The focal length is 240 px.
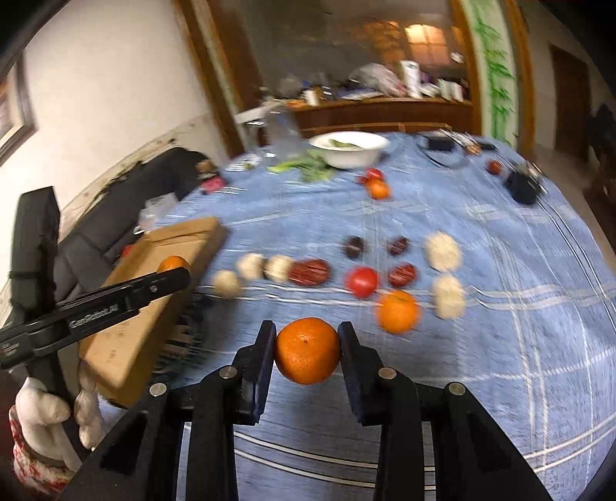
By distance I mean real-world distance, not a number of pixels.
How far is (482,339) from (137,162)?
1.684 meters

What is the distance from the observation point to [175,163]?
1.156 metres

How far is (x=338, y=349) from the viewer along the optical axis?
10.4 cm

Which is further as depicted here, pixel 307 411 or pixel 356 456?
pixel 307 411

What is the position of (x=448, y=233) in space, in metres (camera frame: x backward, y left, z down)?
(-0.248, -0.176, -0.039)

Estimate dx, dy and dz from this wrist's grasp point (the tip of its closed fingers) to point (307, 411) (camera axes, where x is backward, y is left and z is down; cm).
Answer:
(-2.7, -0.2, 7.4)

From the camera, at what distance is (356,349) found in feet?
0.291

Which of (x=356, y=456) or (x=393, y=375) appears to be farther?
(x=356, y=456)

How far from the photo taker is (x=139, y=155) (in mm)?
1103

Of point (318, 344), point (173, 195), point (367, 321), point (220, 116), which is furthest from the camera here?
point (220, 116)

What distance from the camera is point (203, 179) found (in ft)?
1.704

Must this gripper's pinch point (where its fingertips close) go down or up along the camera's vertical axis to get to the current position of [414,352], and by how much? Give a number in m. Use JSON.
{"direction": "down", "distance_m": 0.033}

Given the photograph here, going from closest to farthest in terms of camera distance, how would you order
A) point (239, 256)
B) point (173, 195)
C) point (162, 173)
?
point (239, 256)
point (173, 195)
point (162, 173)

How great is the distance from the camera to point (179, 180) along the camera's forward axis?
3.878ft

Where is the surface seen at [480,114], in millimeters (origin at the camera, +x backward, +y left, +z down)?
(-576, -680, -586)

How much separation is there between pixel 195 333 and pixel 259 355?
0.191m

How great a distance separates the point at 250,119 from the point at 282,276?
120.0 centimetres

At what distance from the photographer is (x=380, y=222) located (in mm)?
296

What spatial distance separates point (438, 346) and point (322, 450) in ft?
0.398

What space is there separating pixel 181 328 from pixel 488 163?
58.4 centimetres

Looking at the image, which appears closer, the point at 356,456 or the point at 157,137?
the point at 356,456

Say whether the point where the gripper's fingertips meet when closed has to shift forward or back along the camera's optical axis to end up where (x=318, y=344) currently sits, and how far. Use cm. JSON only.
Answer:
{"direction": "back", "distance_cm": 2.9}

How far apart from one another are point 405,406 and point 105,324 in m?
0.143

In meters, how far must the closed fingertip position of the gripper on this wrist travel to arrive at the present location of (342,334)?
0.030

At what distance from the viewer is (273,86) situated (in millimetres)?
1129

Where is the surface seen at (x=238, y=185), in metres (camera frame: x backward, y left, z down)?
(-0.530, 0.157, -0.193)

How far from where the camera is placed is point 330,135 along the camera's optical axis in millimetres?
471
